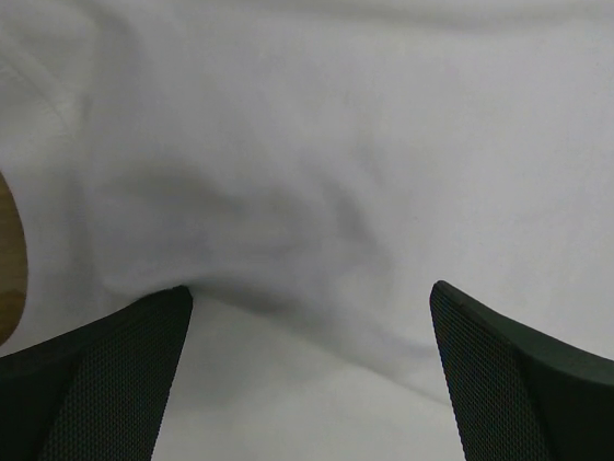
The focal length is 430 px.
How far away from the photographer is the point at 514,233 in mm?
211

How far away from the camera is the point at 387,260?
185mm

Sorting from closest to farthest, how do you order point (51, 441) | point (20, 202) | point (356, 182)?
point (51, 441)
point (20, 202)
point (356, 182)

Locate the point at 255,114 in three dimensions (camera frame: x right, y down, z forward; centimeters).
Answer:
(-1.7, -3.9, 14.7)

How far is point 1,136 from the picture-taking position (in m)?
0.12

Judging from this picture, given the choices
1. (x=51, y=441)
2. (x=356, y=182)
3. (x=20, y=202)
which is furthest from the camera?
(x=356, y=182)

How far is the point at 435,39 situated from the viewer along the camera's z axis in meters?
0.16

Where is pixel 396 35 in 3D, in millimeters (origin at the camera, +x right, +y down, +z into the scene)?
(33, -72, 158)

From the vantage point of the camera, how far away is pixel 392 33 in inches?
6.17

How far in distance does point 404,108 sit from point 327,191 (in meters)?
0.04

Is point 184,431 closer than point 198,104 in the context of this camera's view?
No

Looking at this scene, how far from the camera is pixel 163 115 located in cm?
13.6

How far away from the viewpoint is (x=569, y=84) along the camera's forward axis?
197 mm

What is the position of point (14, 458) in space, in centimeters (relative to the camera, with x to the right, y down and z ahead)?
(-4.7, 3.6, 6.9)

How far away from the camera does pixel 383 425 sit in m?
0.21

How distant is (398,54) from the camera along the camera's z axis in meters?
0.16

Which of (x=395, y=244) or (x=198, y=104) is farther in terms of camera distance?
(x=395, y=244)

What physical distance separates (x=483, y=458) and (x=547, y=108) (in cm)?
16.4

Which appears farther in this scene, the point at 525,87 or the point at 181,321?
the point at 525,87

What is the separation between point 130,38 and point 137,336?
85mm

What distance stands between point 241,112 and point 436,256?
10.9 centimetres

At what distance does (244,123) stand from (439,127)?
0.08 metres

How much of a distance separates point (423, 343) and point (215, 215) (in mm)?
121
